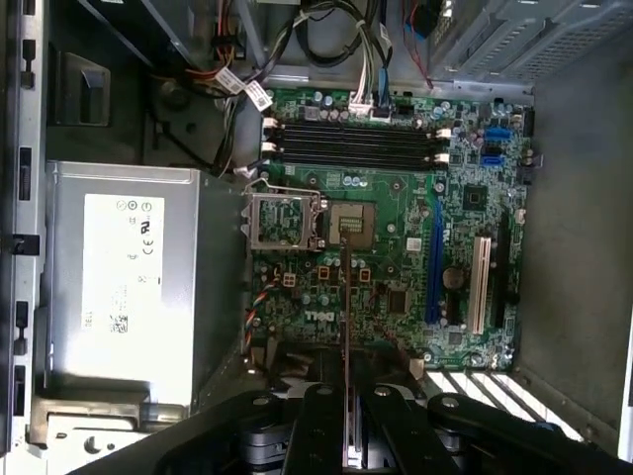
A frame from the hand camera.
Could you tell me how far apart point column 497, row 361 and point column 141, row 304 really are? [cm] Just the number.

31.4

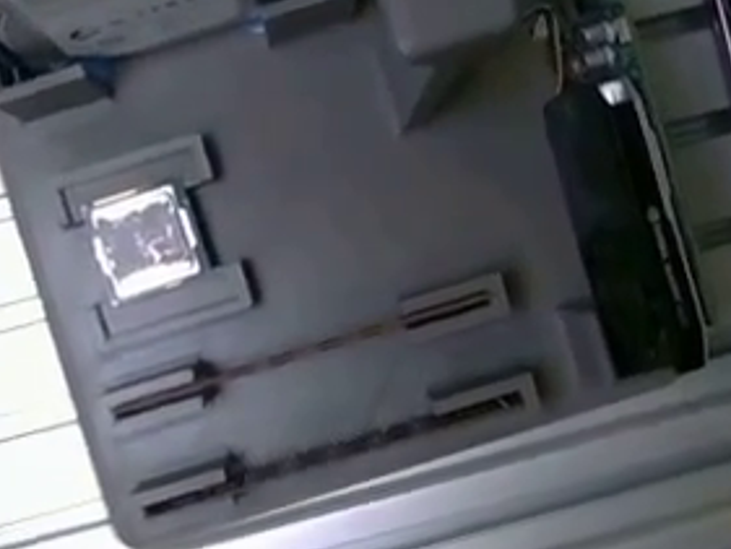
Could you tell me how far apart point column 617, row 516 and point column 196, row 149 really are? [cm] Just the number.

20.3

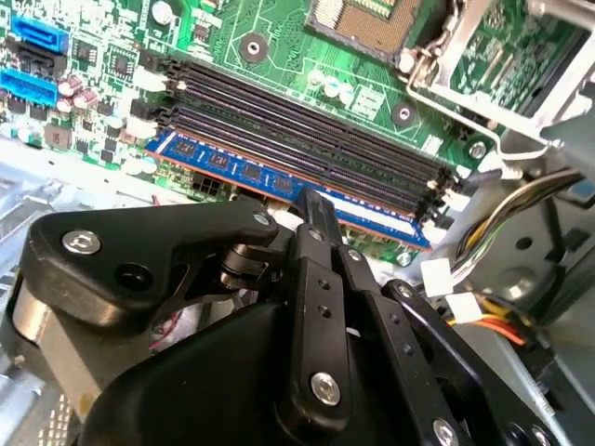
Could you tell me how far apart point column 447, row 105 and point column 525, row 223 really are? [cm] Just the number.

9.9

